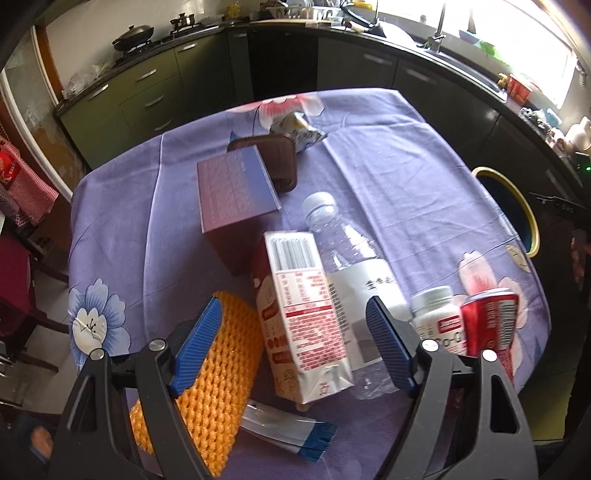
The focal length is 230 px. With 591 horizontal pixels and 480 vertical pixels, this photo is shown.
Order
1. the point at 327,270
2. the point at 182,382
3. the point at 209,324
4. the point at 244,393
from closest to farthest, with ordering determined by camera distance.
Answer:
the point at 182,382 → the point at 209,324 → the point at 244,393 → the point at 327,270

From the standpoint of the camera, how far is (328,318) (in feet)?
0.44

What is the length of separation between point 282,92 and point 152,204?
125.3cm

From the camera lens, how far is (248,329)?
154 mm

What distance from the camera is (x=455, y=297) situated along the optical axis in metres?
0.19

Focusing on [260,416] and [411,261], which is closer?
[260,416]

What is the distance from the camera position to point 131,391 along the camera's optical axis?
0.14m

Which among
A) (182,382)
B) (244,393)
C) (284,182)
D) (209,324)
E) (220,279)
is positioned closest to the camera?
(182,382)

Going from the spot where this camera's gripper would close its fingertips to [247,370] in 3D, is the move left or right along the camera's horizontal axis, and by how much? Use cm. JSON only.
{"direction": "left", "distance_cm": 3.1}

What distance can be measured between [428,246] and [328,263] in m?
0.13

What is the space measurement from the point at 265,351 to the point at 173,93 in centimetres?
170.9

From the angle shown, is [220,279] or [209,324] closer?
[209,324]

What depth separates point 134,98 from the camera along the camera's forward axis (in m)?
0.99

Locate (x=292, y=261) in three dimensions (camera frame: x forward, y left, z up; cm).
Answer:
(14.6, 0.0, -1.2)

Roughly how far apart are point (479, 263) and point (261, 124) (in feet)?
1.17

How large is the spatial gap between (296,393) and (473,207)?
31.9 cm

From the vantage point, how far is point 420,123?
12.94 inches

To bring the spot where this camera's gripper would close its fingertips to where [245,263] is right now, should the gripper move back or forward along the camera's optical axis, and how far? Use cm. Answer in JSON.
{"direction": "forward", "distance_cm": 5.8}

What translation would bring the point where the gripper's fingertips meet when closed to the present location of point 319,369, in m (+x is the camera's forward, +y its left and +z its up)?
(-0.015, -0.016, -0.039)

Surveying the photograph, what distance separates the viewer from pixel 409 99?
64.5 cm

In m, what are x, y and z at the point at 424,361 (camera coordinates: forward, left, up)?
(0.064, -0.048, -0.043)

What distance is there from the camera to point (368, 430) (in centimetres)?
13.2

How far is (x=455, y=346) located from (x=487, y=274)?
0.14m

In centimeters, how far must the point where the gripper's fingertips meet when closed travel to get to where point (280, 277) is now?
1.7

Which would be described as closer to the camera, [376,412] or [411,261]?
[376,412]

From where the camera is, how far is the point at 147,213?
0.24 meters

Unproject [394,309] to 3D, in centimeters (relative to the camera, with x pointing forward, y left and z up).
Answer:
(13.2, -6.6, -4.3)
